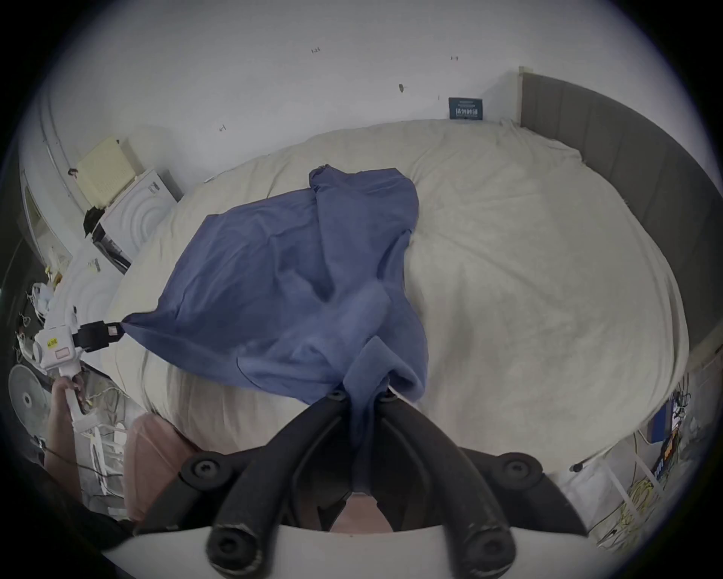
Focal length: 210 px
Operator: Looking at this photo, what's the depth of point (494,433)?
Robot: 6 inches
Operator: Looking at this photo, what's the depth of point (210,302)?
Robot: 13 inches
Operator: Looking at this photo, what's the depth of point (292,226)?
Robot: 16 inches
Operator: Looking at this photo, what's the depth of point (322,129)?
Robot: 34 inches
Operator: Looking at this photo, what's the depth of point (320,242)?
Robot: 14 inches
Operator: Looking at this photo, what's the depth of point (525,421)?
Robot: 6 inches
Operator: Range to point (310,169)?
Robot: 23 inches
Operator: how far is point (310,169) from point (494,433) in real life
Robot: 29 inches
